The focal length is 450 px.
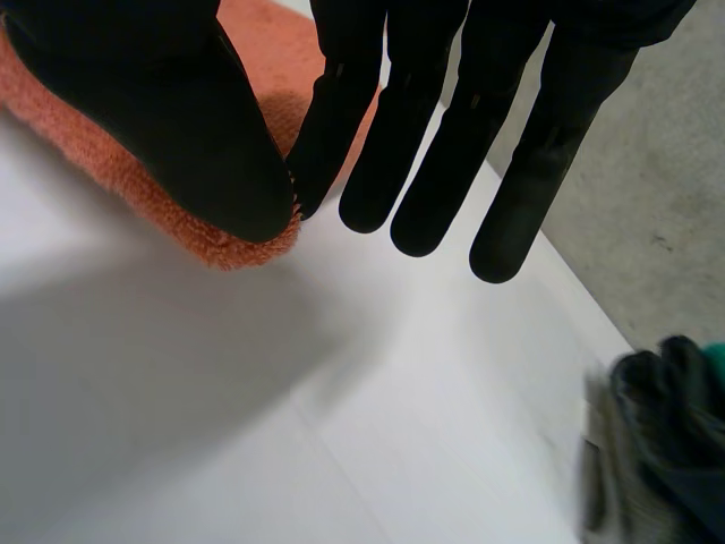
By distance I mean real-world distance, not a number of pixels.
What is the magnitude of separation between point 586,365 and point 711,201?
0.939 feet

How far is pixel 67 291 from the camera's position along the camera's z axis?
13.9 cm

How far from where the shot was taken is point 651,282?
57.7 cm

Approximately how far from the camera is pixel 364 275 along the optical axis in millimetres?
254

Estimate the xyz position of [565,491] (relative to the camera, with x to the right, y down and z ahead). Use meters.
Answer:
(0.126, 0.136, 0.269)

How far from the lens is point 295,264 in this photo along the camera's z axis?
0.219 meters

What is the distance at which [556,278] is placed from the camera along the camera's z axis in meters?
0.535

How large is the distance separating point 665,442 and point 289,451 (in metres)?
0.236

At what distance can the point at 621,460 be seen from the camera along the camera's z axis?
282mm

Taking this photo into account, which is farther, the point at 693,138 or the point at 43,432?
the point at 693,138

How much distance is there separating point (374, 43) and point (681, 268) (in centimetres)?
58.8

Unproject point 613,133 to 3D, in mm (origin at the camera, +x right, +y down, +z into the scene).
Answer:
(321, -170, 557)

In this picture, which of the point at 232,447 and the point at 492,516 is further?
the point at 492,516

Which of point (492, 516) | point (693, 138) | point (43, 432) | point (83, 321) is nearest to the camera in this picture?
point (43, 432)

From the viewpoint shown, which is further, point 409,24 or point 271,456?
point 271,456

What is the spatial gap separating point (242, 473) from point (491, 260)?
4.03 inches

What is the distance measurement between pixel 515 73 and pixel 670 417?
26.4 cm

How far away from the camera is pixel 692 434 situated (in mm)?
254

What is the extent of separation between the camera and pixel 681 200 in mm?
540

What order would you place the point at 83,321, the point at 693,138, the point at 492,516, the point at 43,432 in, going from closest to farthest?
the point at 43,432 → the point at 83,321 → the point at 492,516 → the point at 693,138

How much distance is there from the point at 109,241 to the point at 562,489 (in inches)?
10.95

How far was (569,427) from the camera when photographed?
0.320 meters

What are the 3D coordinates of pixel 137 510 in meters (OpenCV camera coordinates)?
(-0.059, 0.065, 0.118)
